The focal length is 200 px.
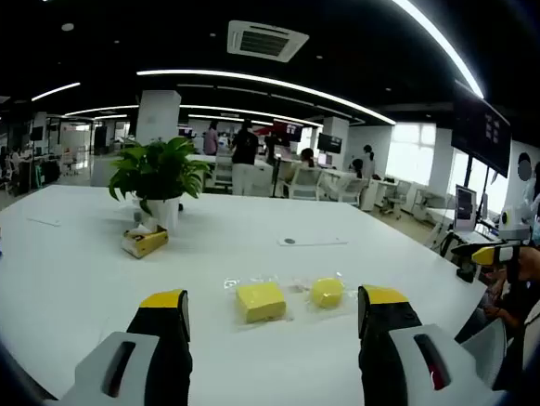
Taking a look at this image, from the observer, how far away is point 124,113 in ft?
12.788

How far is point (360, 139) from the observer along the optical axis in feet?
20.583

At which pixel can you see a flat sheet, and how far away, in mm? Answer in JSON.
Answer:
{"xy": [313, 242], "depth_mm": 722}

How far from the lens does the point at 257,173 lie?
3218mm

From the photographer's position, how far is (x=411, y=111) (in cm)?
357.2

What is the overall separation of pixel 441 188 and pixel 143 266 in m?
5.541

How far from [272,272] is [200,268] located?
0.189 m

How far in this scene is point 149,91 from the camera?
3976 mm

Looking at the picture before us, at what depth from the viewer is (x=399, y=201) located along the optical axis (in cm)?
407.8

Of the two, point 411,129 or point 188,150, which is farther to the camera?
point 411,129

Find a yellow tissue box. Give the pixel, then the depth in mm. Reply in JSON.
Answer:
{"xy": [145, 242], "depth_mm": 453}

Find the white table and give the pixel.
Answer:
(83, 283)

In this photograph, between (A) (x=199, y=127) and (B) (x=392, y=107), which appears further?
(A) (x=199, y=127)

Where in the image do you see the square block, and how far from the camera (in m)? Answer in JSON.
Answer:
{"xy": [260, 302], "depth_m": 0.342}

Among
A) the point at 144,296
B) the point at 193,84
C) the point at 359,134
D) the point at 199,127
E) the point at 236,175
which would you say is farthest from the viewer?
the point at 359,134

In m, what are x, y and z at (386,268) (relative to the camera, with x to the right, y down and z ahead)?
(0.397, 0.224, 0.562)

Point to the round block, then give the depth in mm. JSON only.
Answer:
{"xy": [327, 292], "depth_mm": 392}

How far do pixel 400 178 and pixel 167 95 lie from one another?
22.847 feet

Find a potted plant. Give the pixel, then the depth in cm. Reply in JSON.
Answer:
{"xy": [160, 176], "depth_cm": 52.1}

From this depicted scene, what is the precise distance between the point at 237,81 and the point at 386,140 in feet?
15.648

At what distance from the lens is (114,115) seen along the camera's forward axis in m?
3.762

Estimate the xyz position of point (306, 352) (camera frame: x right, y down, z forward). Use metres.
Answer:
(0.063, 0.263, 0.268)

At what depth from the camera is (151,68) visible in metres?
2.849
